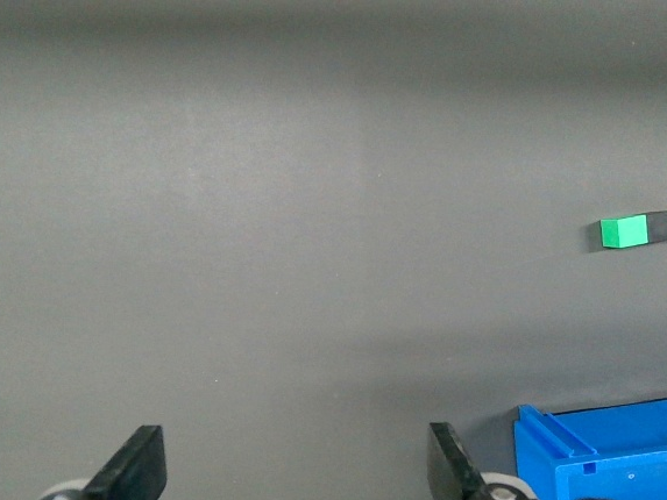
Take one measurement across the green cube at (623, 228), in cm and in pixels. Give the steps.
Real size ≈ 3.6 cm
Opposite edges: (622, 218), (626, 247)
Apparent size = sqrt((626 - 622)^2 + (247 - 218)^2) = 29 px
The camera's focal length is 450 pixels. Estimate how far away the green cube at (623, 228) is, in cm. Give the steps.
Depth = focal length * real size / apparent size = 450 * 3.6 / 29 = 55.9 cm
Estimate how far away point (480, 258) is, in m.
0.584
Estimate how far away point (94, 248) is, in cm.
57.2
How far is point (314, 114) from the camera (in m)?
0.559
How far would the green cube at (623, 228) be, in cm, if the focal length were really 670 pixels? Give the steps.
Depth = focal length * real size / apparent size = 670 * 3.6 / 29 = 83.2 cm
